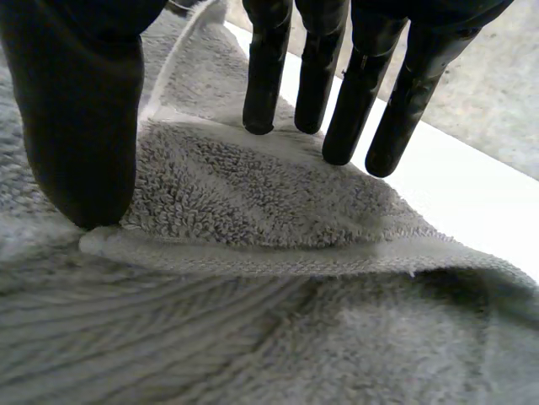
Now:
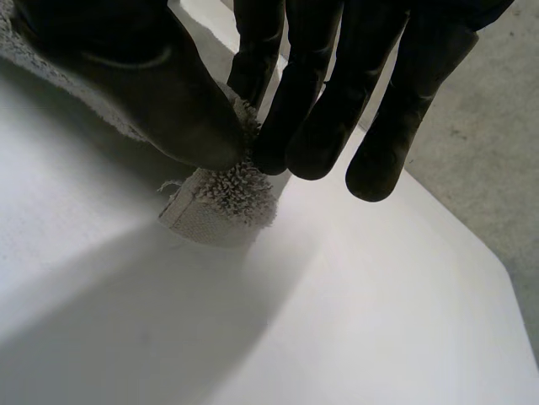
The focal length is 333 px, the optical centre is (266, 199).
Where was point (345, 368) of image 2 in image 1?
out of view
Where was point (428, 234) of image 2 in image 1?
out of view
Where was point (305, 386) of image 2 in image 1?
out of view
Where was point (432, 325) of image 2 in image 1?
out of view
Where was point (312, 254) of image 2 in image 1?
out of view
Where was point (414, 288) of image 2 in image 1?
out of view
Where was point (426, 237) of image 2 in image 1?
out of view
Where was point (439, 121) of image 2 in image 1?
out of view
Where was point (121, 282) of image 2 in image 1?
out of view
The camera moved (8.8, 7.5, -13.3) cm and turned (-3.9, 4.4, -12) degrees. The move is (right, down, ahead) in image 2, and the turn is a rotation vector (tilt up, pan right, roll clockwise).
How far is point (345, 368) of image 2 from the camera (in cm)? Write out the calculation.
In image 1: out of view, so can't triangulate
Depth ≈ 21.1 cm
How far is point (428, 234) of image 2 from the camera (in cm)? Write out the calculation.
In image 1: out of view, so can't triangulate
Depth ≈ 47.6 cm
